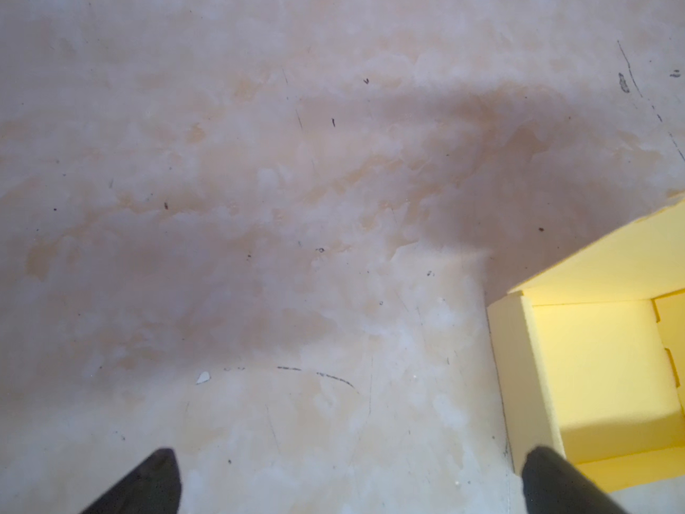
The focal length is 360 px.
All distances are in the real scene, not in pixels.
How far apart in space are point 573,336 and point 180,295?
269mm

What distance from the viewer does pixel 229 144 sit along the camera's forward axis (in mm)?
251

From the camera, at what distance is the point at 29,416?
0.19 meters

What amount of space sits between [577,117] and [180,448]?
0.39m

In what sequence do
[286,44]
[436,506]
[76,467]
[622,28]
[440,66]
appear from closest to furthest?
1. [76,467]
2. [436,506]
3. [286,44]
4. [440,66]
5. [622,28]

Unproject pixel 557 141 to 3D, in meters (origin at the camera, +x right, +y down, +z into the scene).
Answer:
(0.187, -0.094, 0.308)

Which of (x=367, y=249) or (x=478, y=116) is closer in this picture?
(x=367, y=249)

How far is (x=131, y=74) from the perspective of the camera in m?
0.25

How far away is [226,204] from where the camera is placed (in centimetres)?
23.8

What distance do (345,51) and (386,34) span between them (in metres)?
0.04

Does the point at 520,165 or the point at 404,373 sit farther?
the point at 520,165

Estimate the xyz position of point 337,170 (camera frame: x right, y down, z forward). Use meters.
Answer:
(-0.003, -0.058, 0.260)

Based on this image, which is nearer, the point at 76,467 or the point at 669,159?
the point at 76,467

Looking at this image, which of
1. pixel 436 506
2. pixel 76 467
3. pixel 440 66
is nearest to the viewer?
pixel 76 467

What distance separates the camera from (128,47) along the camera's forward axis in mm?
259

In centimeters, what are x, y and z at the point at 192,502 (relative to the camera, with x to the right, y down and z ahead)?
(-7.8, 12.0, 18.7)

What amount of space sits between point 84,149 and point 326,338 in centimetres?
18.9

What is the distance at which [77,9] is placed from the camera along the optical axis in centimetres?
26.1

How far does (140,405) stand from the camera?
0.20 metres

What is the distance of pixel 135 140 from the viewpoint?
24.0 cm

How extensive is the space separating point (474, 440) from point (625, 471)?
0.09 meters

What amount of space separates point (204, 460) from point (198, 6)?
0.973ft

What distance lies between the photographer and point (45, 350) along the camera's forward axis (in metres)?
0.20
